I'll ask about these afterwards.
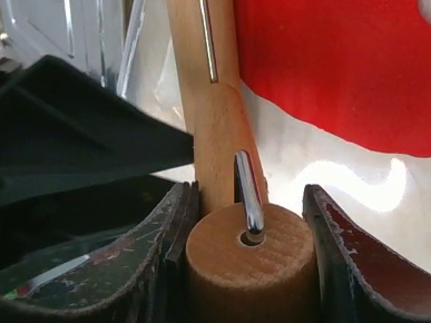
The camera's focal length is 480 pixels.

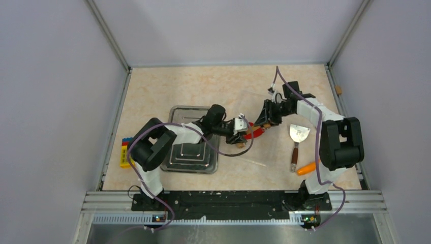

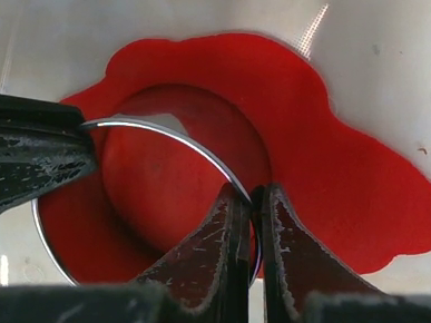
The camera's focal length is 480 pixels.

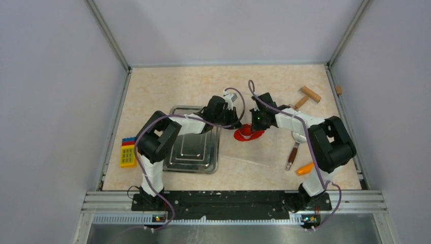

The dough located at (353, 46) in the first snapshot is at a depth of 18.8 cm.
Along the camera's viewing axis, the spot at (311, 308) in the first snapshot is 10.5 cm out.
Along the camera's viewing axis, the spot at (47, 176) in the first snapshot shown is 18.4 cm out.
